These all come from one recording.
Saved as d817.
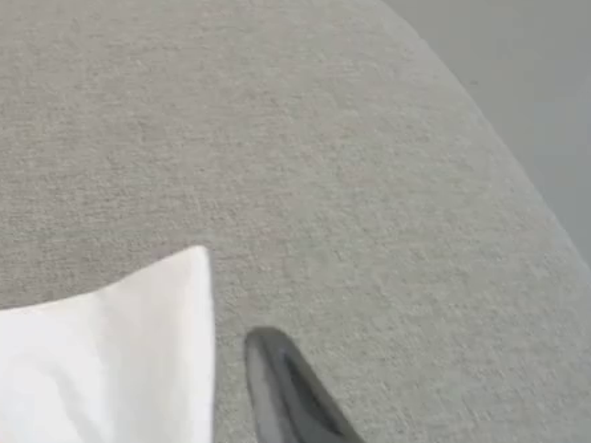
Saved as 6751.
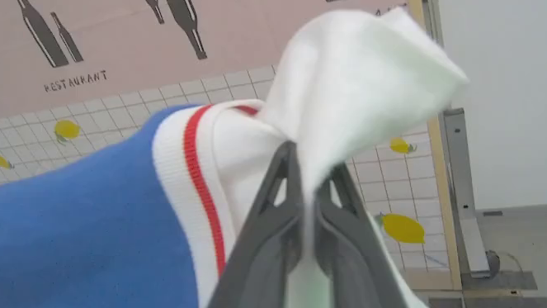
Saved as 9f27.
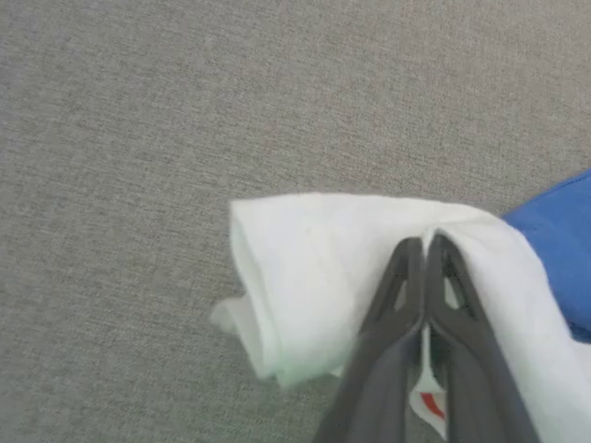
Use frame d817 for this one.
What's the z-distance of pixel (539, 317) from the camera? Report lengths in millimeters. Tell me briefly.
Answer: Roughly 283 mm.
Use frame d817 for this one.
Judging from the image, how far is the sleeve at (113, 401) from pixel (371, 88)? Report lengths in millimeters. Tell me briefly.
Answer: Looks like 204 mm.
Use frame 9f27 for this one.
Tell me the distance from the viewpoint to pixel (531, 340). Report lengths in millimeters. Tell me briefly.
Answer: Looks like 86 mm.
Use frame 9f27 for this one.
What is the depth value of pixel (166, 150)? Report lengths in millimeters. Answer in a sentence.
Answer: The depth is 178 mm.
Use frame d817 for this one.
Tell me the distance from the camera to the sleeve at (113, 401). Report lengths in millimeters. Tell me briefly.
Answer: Looks like 197 mm.
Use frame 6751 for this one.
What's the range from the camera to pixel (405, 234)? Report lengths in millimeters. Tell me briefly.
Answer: Around 844 mm.
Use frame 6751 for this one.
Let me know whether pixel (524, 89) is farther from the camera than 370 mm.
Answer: Yes
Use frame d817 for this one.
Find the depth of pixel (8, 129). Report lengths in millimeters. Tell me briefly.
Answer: 259 mm or so.
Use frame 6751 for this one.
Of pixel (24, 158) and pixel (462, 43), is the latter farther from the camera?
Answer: No
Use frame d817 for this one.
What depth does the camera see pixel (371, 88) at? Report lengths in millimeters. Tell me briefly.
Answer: 338 mm from the camera.
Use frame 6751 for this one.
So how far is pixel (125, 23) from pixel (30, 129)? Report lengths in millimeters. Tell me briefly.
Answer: Best guess: 399 mm.
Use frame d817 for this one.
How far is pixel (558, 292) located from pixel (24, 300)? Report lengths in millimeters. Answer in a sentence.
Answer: It comes to 207 mm.
